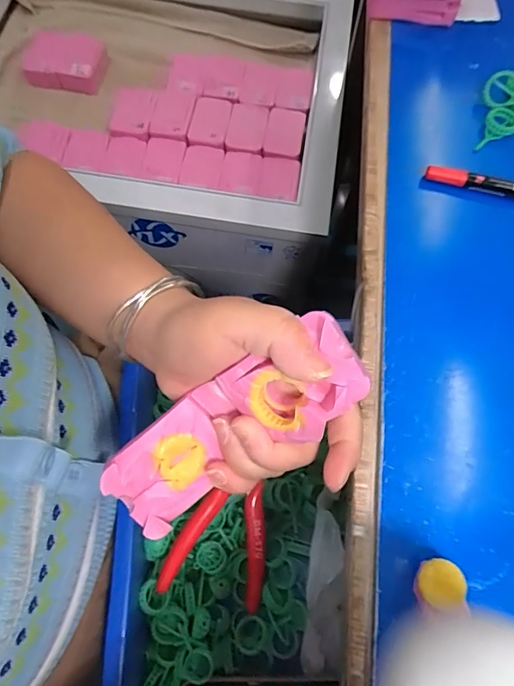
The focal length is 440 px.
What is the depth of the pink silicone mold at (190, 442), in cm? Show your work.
Edges: (124, 505), (353, 349)
Actual span ≈ 13.4 cm
Span in the image = sqrt((353 - 124)^2 + (505 - 349)^2) = 277 px
Depth = focal length * actual span / span in the image = 440 * 13.4 / 277 = 21.3 cm
